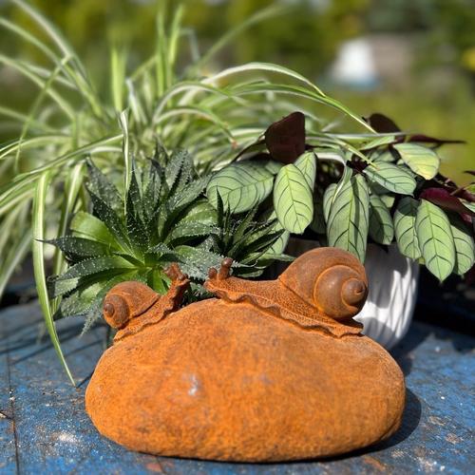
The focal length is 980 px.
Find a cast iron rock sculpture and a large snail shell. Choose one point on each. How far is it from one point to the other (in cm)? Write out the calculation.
Cast iron rock sculpture: pixel (248, 368), depth ≈ 61.1 cm
Large snail shell: pixel (329, 281), depth ≈ 63.8 cm
Difference across the image ≈ 7.5 cm
Depth difference = 63.8 - 61.1 = 2.7 cm
Total distance = sqrt(difference across the image^2 + depth difference^2) = sqrt(7.5^2 + 2.7^2) = 8.0 cm
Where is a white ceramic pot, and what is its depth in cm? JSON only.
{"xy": [383, 290], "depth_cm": 79.2}
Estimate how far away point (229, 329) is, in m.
0.629
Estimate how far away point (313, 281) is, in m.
0.644
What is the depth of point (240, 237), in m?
0.732
